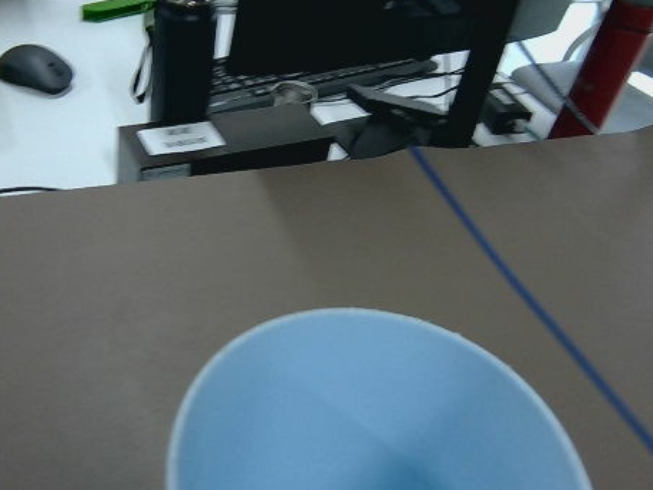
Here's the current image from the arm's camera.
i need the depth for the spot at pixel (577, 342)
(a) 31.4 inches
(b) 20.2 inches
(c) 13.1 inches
(b) 20.2 inches
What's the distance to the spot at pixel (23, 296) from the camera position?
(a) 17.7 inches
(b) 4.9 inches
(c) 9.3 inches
(a) 17.7 inches
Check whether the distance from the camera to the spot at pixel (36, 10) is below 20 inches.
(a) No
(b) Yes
(a) No
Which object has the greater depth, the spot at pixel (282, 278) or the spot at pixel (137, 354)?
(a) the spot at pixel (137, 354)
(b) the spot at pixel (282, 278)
(b) the spot at pixel (282, 278)
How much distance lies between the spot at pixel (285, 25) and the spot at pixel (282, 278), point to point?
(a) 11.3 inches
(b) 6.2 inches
(a) 11.3 inches
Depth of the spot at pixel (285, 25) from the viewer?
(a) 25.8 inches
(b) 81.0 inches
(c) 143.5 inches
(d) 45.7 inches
(a) 25.8 inches
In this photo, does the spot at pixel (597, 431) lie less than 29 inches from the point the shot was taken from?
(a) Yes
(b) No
(a) Yes
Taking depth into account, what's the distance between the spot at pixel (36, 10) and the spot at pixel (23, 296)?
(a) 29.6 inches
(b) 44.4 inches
(a) 29.6 inches
